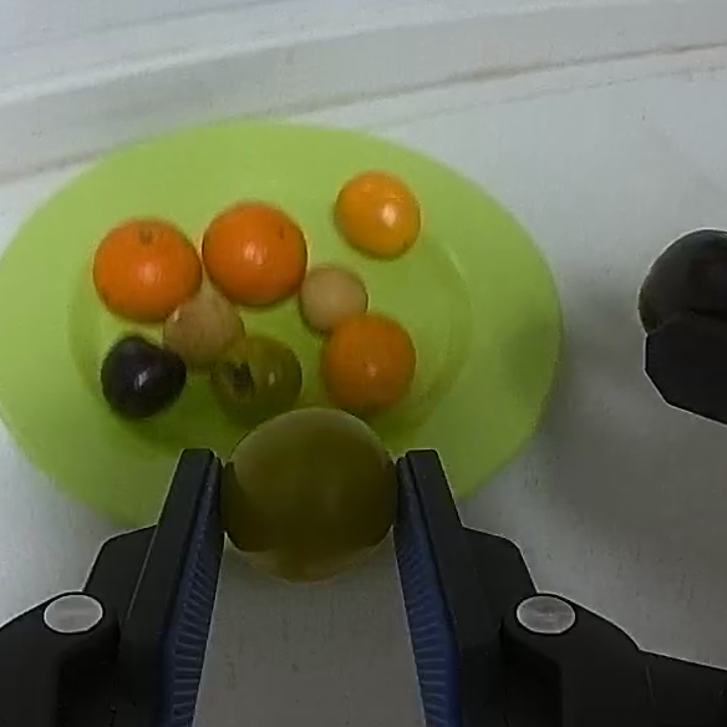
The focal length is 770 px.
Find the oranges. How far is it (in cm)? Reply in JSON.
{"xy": [255, 249], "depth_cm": 26.9}
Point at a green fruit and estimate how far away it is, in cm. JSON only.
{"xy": [308, 492], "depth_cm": 10.7}
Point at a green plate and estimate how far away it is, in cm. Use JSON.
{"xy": [504, 305], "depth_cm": 28.2}
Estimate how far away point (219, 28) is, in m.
0.366
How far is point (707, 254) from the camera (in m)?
0.133
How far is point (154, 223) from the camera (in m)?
0.275
